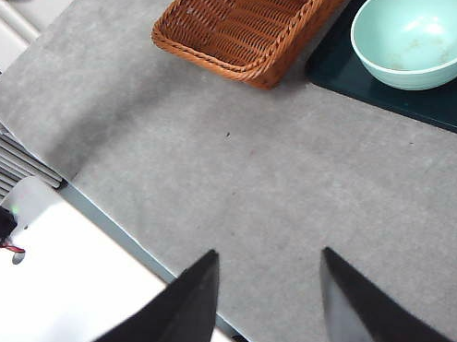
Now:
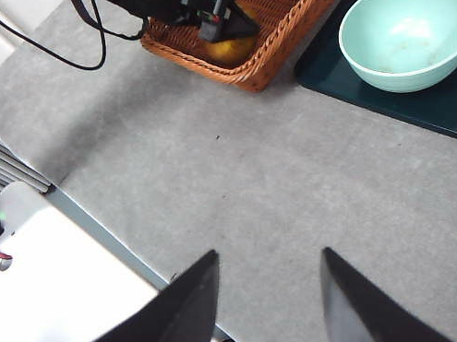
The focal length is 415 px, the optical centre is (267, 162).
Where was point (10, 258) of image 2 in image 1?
[23, 252]
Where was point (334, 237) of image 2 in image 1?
[344, 235]
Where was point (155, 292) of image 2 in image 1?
[163, 288]
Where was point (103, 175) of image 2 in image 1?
[115, 171]
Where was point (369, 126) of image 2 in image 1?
[381, 124]
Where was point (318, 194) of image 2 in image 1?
[329, 191]
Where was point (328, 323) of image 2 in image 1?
on the gripper
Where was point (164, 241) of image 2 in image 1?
[174, 237]
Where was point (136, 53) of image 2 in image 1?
[147, 50]
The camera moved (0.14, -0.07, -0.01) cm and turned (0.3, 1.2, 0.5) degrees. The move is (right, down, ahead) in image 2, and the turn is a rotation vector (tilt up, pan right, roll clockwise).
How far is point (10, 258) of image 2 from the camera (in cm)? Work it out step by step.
Match in image 1: (23, 252)
Lens distortion: small
Corrected for the turn = (23, 252) rotated by (-0.3, -1.2, -0.5) degrees = (12, 258)
Shift in x = 12 - 10 = 2 px, too small to triangulate
Depth by eye: about 48.3 cm
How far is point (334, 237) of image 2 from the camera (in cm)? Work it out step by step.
Match in image 1: (344, 235)
Lens distortion: small
Corrected for the turn = (344, 235) rotated by (-0.3, -1.2, -0.5) degrees = (336, 236)
Shift in x = 336 - 334 = 2 px, too small to triangulate
Depth by eye: about 36.6 cm
